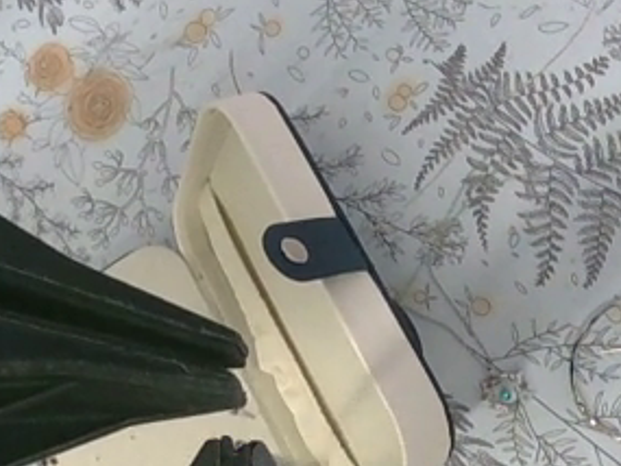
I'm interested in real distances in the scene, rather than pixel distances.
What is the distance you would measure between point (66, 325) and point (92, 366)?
0.011 metres

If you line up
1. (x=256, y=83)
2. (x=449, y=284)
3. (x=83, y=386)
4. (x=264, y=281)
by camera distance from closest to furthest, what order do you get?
1. (x=83, y=386)
2. (x=264, y=281)
3. (x=449, y=284)
4. (x=256, y=83)

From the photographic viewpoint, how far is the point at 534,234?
39.2 cm

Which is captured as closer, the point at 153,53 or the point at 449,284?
the point at 449,284

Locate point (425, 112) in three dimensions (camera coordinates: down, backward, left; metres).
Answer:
(-0.056, -0.418, -0.053)

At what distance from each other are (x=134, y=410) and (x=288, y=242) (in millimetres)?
101

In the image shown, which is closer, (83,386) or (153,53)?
(83,386)

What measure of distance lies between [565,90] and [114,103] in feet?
0.746

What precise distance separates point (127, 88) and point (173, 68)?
27 mm

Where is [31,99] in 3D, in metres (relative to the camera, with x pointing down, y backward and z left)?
(-0.075, -0.479, 0.156)

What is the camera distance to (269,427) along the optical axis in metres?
0.364

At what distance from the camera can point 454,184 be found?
1.334ft

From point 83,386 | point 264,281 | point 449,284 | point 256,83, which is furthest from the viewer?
point 256,83

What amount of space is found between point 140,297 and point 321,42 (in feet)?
0.926

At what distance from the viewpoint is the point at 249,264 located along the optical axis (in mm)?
367

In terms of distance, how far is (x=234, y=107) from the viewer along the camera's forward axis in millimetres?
314

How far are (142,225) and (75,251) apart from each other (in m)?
0.041

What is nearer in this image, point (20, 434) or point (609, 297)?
point (20, 434)

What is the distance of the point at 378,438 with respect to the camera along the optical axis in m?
0.304

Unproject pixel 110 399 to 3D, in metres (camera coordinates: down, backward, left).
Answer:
(0.037, -0.183, 0.044)

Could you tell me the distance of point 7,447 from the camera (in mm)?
193

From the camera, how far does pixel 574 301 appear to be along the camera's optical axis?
14.98 inches

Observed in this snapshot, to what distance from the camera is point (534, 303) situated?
1.262 feet
